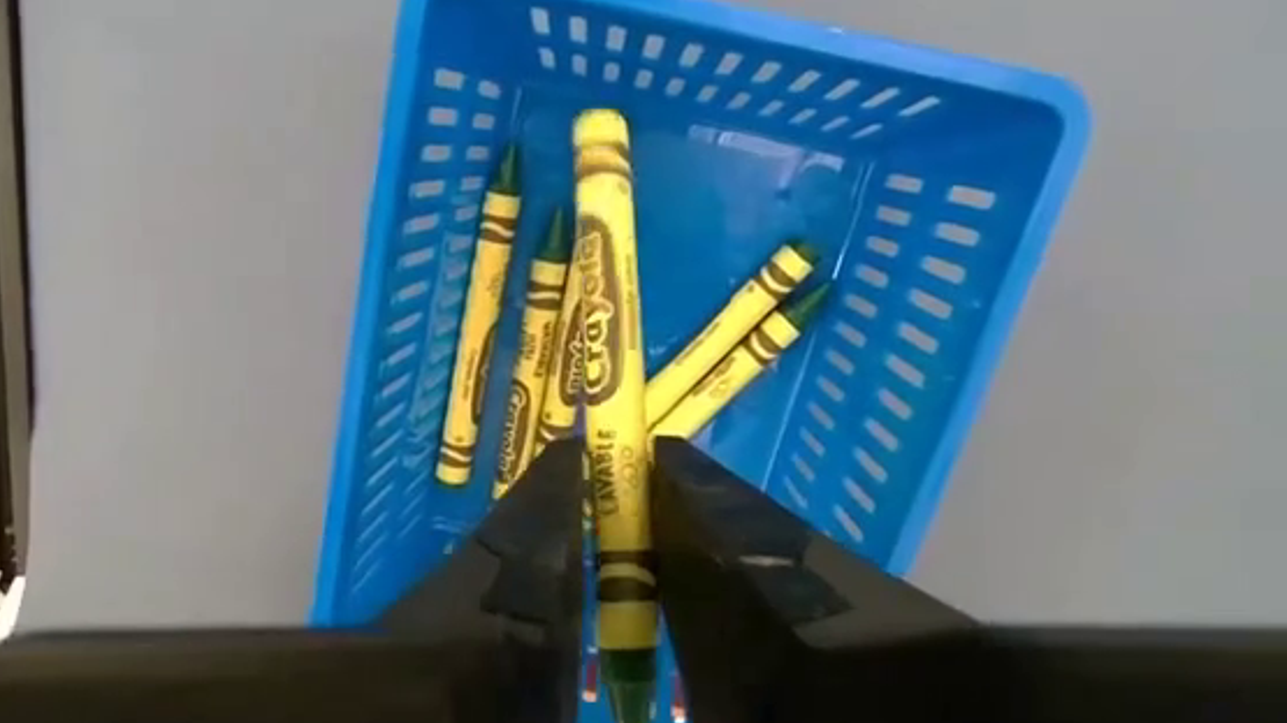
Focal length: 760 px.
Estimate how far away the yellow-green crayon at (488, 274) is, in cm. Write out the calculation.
True span ≈ 8.8 cm
Opposite edges: (451, 482), (512, 145)
Apparent span = sqrt((512 - 451)^2 + (482 - 145)^2) = 342 px
Distance from the camera = focal length * true span / apparent span = 760 * 8.8 / 342 = 19.6 cm
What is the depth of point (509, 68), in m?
0.17
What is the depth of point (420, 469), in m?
0.20
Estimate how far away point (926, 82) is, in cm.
12.2
